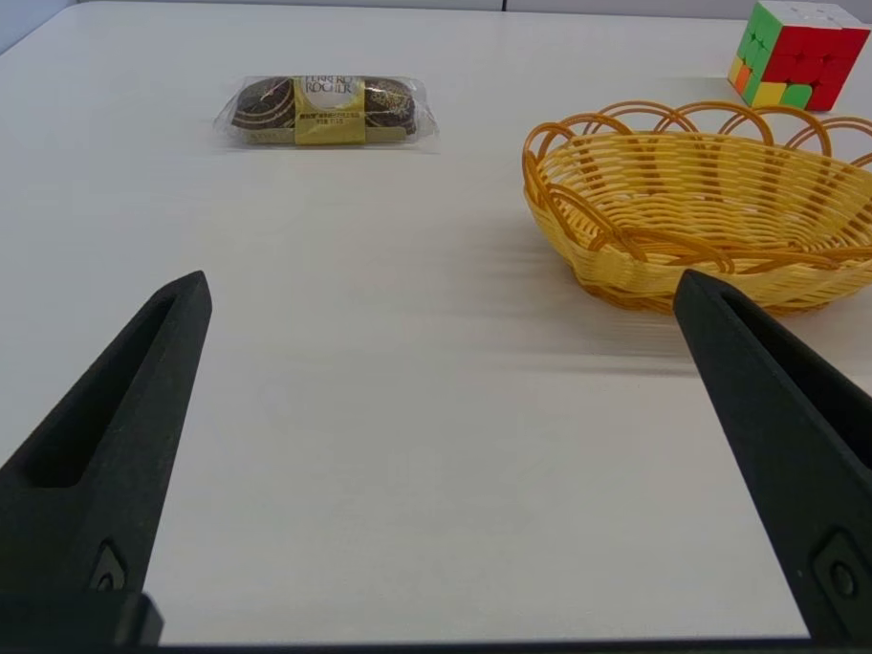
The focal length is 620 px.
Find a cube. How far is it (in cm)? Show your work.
Position in the image: (804, 38)
Edges: (743, 35), (846, 76)
Apparent span = sqrt((846 - 743)^2 + (76 - 35)^2) = 111 px
Physical span ≈ 7.2 cm
Distance from the camera = focal length * physical span / apparent span = 620 * 7.2 / 111 = 40.2 cm
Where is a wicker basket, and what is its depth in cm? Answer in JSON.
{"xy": [668, 198], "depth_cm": 30.2}
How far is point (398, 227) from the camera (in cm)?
31.4
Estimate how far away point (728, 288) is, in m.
0.110
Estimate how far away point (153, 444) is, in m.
0.089
